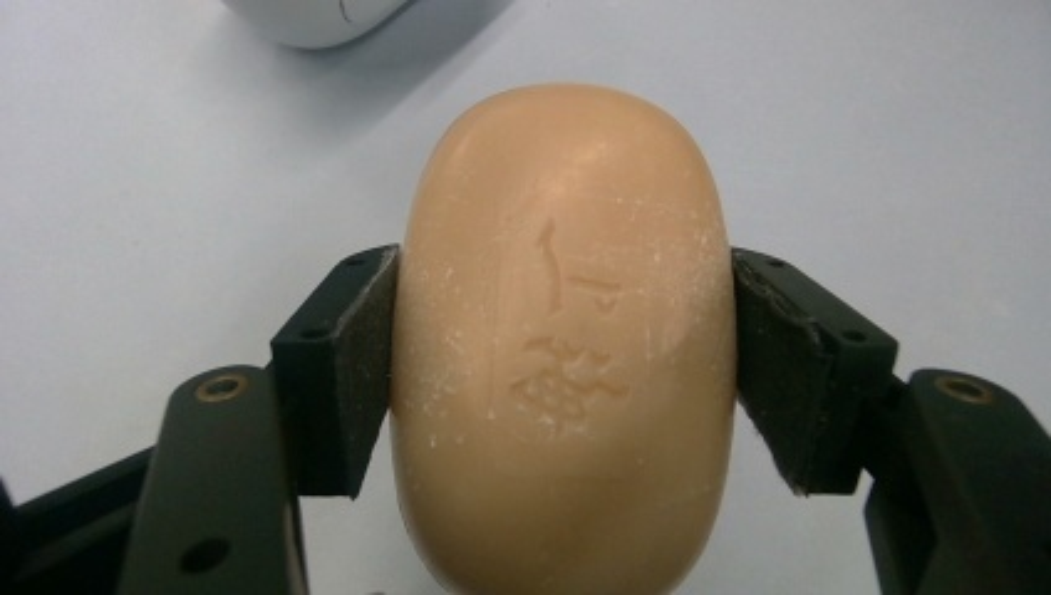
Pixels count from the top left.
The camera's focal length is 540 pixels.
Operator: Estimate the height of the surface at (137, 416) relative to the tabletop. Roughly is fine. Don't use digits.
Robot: zero centimetres
